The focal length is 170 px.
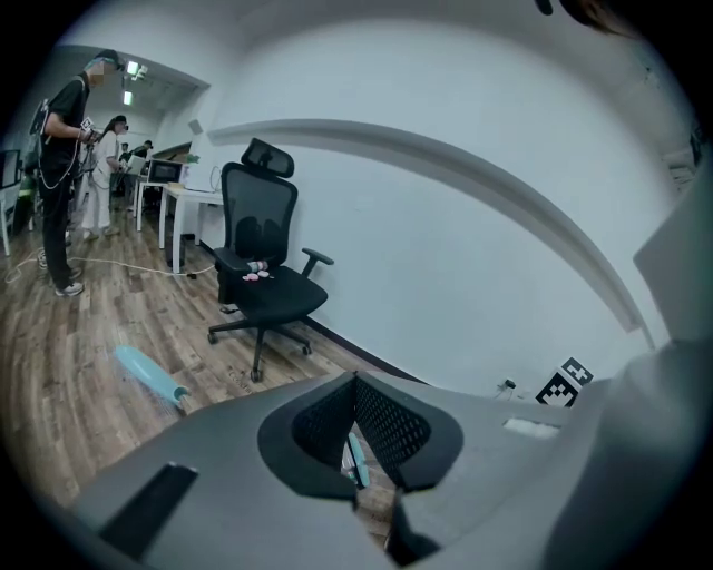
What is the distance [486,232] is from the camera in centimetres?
80.9

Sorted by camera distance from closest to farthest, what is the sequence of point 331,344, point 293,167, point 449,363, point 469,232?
point 469,232 < point 293,167 < point 449,363 < point 331,344

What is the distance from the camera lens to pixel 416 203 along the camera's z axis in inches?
35.86

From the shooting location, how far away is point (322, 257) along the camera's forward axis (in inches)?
40.83

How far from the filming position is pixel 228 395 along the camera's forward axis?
0.628 metres

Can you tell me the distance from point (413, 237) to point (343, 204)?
0.509 m

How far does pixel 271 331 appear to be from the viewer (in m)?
1.151

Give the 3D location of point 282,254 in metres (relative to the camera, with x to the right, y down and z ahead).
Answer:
(-0.516, -0.217, 1.110)

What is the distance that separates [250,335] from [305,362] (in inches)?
16.95

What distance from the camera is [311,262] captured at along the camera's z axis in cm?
110.1

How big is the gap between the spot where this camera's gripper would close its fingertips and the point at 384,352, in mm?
1207

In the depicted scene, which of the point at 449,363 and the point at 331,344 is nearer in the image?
the point at 449,363

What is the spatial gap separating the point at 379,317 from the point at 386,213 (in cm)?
69.7

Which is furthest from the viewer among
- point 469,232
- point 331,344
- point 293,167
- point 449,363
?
point 331,344

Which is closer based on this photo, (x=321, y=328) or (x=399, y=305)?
(x=399, y=305)

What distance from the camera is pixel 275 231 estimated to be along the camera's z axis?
1.000 m

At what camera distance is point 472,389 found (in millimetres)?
1030

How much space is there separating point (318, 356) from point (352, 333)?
0.311 metres

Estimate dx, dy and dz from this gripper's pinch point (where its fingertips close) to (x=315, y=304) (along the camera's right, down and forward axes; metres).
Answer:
(-0.238, 0.055, 0.824)

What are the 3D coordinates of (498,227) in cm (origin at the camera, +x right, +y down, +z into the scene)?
(81.8, -33.4, 77.7)

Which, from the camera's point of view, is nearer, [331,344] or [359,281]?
[359,281]

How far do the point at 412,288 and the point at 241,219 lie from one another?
1.081 metres

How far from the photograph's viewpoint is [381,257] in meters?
1.059

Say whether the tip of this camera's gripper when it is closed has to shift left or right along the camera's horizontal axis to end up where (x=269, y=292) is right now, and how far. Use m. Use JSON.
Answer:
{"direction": "left", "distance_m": 0.462}

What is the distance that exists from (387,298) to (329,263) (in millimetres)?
444

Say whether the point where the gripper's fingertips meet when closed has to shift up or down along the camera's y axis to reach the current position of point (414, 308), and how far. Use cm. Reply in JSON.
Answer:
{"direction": "down", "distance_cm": 10.0}

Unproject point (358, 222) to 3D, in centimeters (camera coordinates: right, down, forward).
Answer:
(1.0, -41.2, 105.6)
